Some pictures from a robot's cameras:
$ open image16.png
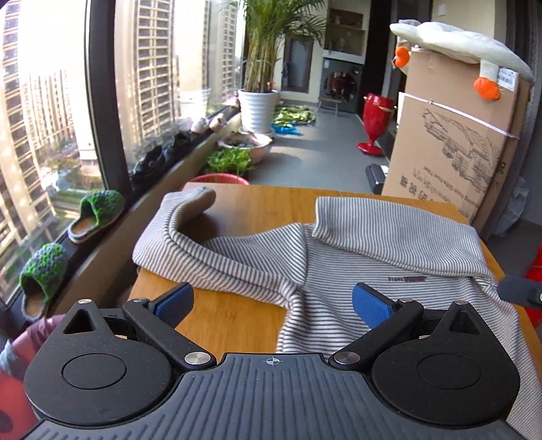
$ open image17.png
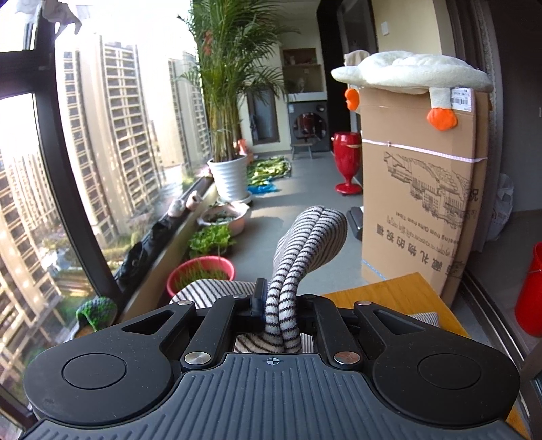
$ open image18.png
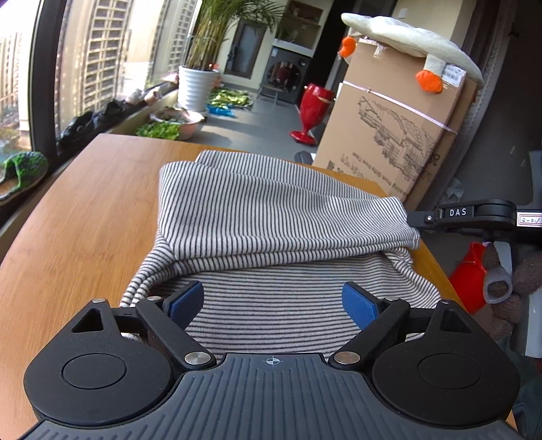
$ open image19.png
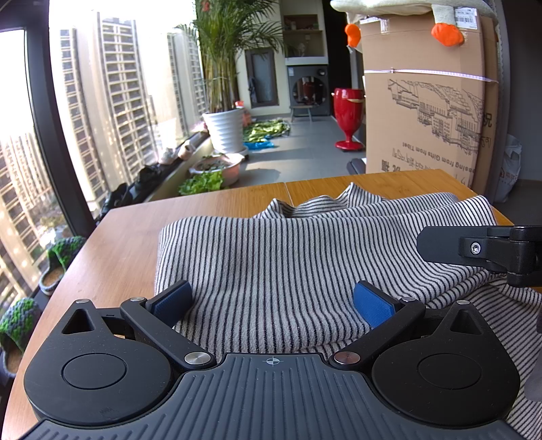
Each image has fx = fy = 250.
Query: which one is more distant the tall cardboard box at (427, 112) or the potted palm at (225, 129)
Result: potted palm
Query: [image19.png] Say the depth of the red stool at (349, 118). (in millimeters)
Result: 1795
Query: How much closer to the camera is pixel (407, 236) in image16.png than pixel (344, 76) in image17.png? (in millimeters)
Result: 421
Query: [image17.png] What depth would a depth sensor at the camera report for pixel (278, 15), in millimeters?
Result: 2779
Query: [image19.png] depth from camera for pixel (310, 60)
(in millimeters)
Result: 3063
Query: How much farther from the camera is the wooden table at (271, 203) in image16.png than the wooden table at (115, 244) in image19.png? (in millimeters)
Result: 132
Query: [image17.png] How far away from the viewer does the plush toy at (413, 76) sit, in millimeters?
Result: 496
